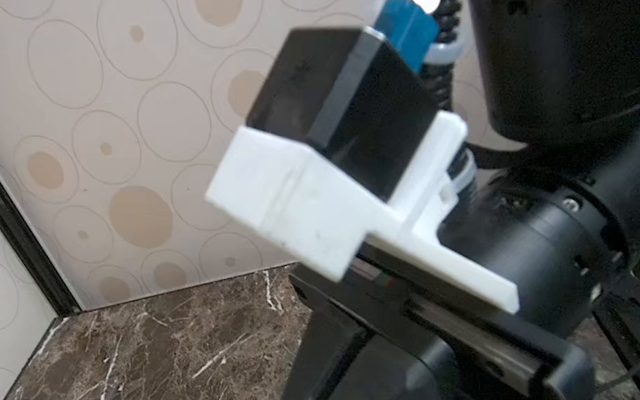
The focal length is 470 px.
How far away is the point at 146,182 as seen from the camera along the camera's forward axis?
686mm

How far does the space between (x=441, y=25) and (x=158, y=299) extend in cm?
63.8

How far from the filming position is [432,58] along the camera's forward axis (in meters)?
0.124

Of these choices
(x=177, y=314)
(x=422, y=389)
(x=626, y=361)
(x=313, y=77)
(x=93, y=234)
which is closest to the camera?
(x=313, y=77)

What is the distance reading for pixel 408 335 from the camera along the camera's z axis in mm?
146

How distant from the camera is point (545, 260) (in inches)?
6.61

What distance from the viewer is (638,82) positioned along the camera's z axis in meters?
0.163

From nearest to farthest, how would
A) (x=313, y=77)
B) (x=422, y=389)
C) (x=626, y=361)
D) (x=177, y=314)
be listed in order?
1. (x=313, y=77)
2. (x=422, y=389)
3. (x=626, y=361)
4. (x=177, y=314)

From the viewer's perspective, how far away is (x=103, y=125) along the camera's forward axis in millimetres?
650

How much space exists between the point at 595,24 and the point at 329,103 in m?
0.093

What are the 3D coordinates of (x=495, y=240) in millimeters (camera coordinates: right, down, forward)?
(56, 14, 172)

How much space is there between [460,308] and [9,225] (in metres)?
0.759

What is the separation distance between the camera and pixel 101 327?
0.651m

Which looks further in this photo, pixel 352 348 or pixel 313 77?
pixel 352 348

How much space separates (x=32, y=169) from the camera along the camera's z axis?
0.676m

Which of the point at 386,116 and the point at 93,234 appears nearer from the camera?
the point at 386,116

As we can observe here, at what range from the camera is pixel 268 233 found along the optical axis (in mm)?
99

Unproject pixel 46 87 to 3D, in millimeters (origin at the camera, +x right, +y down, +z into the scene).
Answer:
(-379, -145, 625)

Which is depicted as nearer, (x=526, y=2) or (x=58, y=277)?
(x=526, y=2)

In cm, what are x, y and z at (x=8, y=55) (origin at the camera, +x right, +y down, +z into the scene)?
(-42.2, -18.2, 60.7)

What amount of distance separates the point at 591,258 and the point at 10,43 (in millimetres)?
689

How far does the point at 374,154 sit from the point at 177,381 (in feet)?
1.610

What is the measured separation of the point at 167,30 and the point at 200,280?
1.177 ft
